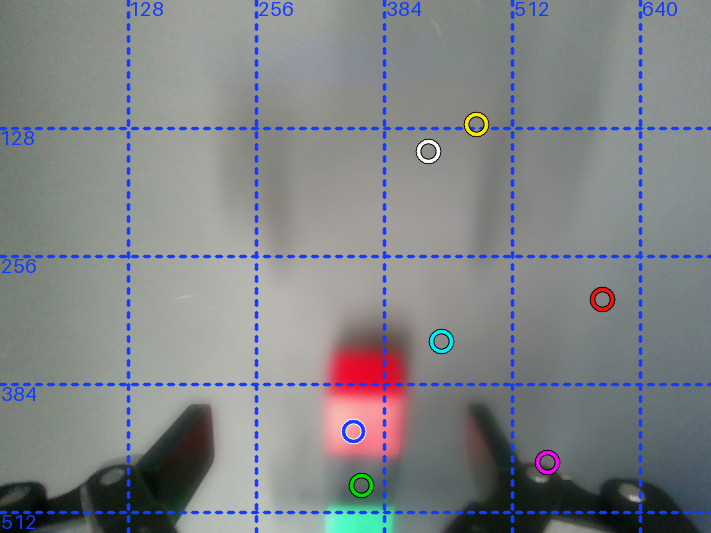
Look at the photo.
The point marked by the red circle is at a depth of twenty-one centimetres.
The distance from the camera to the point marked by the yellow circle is nineteen centimetres.
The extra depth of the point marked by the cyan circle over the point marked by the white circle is three centimetres.
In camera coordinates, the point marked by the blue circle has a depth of nineteen centimetres.
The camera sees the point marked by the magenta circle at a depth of twenty-four centimetres.
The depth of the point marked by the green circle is twenty-five centimetres.
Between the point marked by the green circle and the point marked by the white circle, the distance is nineteen centimetres.
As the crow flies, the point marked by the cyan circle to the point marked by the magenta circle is ten centimetres.
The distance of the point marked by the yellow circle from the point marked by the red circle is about eleven centimetres.
